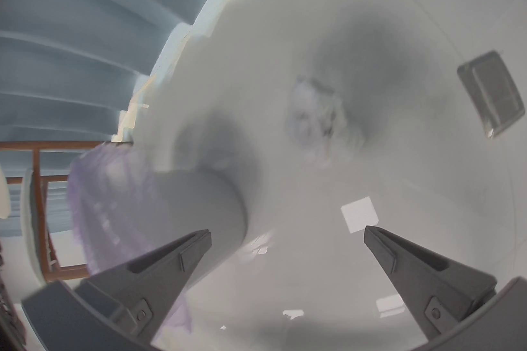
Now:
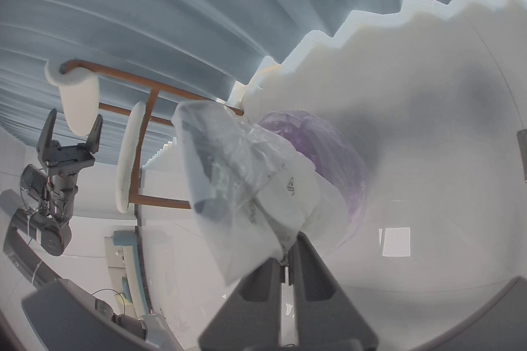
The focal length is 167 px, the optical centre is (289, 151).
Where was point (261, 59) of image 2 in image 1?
[134, 76]
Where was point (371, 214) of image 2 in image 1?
[278, 239]
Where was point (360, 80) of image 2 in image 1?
[224, 66]
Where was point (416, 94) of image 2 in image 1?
[294, 58]
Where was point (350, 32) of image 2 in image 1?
[214, 13]
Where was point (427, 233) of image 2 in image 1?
[359, 251]
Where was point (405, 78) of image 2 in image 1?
[276, 42]
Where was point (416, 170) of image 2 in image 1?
[316, 169]
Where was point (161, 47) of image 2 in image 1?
[38, 100]
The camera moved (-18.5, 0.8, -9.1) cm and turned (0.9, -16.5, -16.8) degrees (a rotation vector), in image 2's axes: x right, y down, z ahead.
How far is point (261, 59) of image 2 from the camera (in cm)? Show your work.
Match in image 1: (134, 76)
Lens distortion: too large to triangulate
Estimated depth ≈ 65.2 cm
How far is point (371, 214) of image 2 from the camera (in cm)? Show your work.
Match in image 1: (278, 239)
Lens distortion: too large to triangulate
Estimated depth ≈ 36.4 cm
